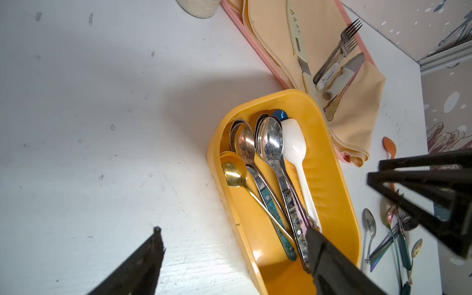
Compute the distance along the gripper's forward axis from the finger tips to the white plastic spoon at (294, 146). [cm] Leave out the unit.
15.4

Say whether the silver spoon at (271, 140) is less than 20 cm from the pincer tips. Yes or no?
yes

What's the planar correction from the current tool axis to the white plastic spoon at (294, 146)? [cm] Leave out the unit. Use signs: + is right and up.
(8.8, -2.4)

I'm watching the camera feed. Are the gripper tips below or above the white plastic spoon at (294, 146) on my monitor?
below

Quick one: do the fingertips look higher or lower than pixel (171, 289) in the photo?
higher

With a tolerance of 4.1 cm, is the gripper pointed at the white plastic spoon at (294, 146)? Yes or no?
no

